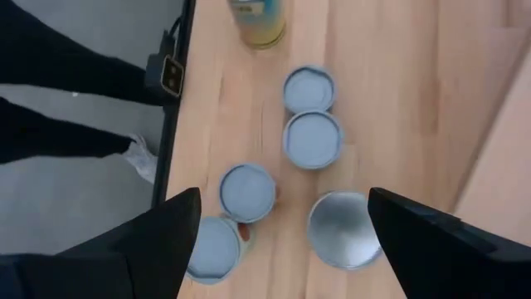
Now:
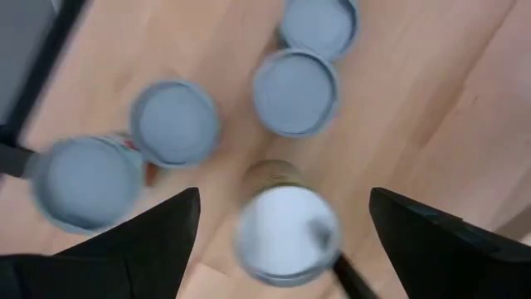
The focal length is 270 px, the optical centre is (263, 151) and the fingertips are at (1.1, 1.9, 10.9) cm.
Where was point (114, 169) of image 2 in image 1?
[221, 232]
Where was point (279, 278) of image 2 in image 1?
[359, 267]
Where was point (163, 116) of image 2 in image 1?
[237, 190]
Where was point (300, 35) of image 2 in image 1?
[299, 103]
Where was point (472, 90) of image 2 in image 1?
[448, 78]
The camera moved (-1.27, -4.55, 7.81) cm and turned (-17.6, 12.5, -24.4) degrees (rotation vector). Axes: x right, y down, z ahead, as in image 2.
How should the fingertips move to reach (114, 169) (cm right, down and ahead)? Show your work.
In image 1: (221, 232)
Lens distortion: small
Without the rotation = (221, 232) rotated by (17.6, -12.5, 24.4) degrees = (147, 113)
Shift in y = 113 − 169 = -56 px
Pixels from centre = 113 − 151 = -38 px
Depth = (focal length × move down − pixels from centre × move ahead) ÷ shift = (270 × (-4.55) − (-38) × 7.81) ÷ (-56) = (-1228.5 − (-296.78)) ÷ (-56) = -931.72 ÷ (-56) = 16.6 cm
Right of the camera = (x − centre x) × depth ÷ focal length = (114 − 263) × 16.6 ÷ 270 = -9.2 cm
Down from the camera = (y − centre y) × depth ÷ focal length = (169 − 151) × 16.6 ÷ 270 = 1.1 cm
From the fingertips = (right, down, depth) − fingertips = (-9.2, 1.1, 16.6) − (1.1, 1.9, 10.9) = (-10.3, -0.8, 5.7) cm
Would closing now pinch that exact spot? no
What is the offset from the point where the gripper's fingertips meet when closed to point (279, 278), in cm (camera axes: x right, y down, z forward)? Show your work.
In image 1: (359, 267)
Lens distortion: small
Without the rotation = (359, 267) rotated by (17.6, -12.5, 24.4) degrees = (260, 191)
Shift in y = 191 − 278 = -87 px
Pixels from centre = 191 − 151 = 40 px
Depth = (focal length × move down − pixels from centre × move ahead) ÷ shift = (270 × (-4.55) − 40 × 7.81) ÷ (-87) = (-1228.5 − 312.4) ÷ (-87) = -1540.9 ÷ (-87) = 17.7 cm
Right of the camera = (x − centre x) × depth ÷ focal length = (279 − 263) × 17.7 ÷ 270 = 1.0 cm
Down from the camera = (y − centre y) × depth ÷ focal length = (278 − 151) × 17.7 ÷ 270 = 8.3 cm
From the fingertips = (right, down, depth) − fingertips = (1.0, 8.3, 17.7) − (1.1, 1.9, 10.9) = (-0.1, 6.4, 6.8) cm
Would closing now pinch that exact spot? no
